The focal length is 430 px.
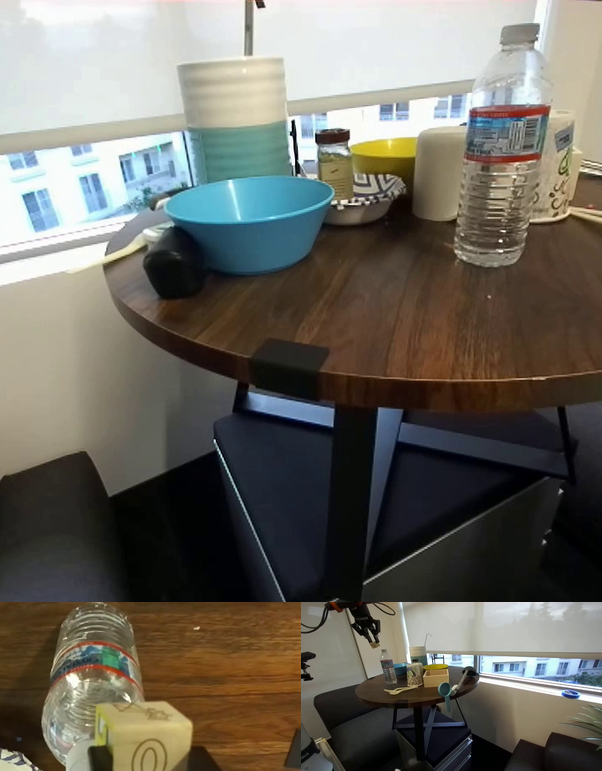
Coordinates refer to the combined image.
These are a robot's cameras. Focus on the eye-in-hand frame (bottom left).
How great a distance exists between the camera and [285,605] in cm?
39.8

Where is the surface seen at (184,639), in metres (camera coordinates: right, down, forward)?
(0.029, -0.042, 0.401)

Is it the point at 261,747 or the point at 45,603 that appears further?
the point at 261,747

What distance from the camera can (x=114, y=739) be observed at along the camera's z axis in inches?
6.11

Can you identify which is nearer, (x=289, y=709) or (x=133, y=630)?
(x=133, y=630)

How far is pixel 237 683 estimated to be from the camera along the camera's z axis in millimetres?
429

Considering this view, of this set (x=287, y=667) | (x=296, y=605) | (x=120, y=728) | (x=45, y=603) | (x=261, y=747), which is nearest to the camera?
(x=120, y=728)

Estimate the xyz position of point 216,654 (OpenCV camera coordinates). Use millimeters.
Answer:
(58, -28, 412)

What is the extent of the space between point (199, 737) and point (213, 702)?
43 mm

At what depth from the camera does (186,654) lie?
409mm

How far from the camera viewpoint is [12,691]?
1.340ft

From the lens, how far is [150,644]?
401 mm

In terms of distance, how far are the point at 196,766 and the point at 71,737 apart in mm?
97

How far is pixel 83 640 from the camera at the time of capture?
0.955 feet

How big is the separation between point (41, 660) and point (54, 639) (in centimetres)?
2.4

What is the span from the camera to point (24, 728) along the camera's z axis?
43.0cm

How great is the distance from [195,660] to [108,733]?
10.30 inches
